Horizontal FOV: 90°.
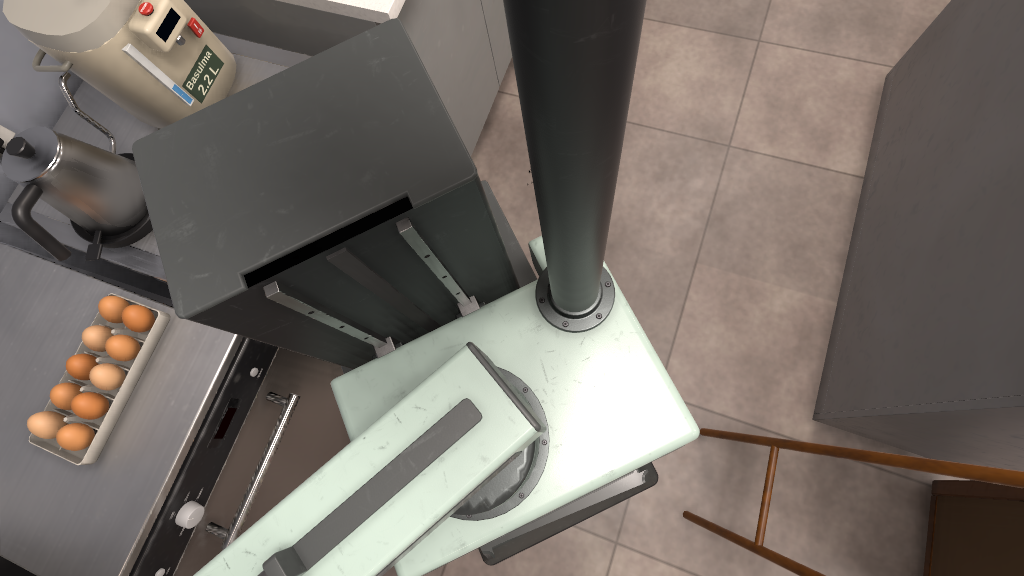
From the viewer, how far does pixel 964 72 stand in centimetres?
123.5

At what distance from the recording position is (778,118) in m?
1.73

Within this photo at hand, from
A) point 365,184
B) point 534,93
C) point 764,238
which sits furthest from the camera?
point 764,238

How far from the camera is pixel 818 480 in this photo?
4.661 feet

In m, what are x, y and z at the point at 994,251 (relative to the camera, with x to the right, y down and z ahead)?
(0.877, -0.066, 0.940)

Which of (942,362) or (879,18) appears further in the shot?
(879,18)

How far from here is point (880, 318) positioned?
1.26m

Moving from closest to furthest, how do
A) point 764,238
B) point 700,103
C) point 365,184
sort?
point 365,184 → point 764,238 → point 700,103

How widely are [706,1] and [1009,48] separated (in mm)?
1021

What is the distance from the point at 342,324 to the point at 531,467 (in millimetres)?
230

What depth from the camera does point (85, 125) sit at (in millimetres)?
1020

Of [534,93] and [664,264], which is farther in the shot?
[664,264]

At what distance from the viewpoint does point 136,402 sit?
858 mm

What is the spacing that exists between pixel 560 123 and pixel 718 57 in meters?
1.89

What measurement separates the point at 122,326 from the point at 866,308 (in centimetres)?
166.5

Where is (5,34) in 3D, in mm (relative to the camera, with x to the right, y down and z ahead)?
(-900, -450, 919)

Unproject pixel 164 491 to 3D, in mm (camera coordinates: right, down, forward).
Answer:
(-551, 323, 820)

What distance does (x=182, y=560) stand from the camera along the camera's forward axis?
0.91 metres

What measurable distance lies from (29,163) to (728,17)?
2009mm

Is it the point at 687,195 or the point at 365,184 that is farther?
the point at 687,195

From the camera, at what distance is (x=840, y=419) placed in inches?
52.05

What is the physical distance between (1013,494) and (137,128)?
1.83m

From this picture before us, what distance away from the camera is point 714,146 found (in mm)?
1726
